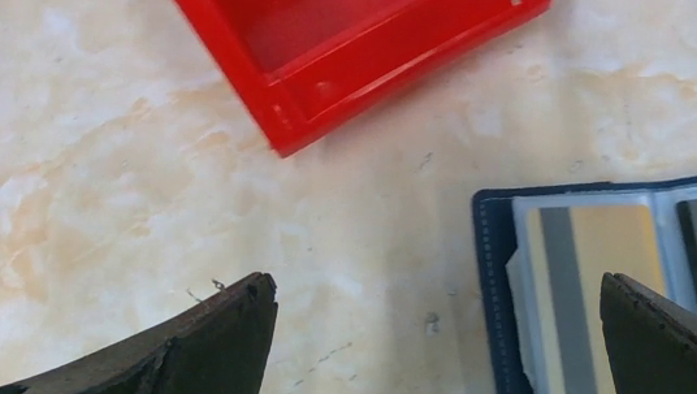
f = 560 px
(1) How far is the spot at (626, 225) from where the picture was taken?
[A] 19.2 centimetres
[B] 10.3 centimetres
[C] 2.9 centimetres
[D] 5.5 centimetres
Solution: [A]
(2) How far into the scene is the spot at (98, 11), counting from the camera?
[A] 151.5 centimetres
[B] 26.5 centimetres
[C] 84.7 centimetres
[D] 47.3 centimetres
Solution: [B]
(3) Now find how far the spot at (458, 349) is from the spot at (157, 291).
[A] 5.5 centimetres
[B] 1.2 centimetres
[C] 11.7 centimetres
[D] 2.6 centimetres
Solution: [C]
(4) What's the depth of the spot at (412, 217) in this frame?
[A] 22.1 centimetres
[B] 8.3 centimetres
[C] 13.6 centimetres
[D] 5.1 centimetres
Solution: [A]
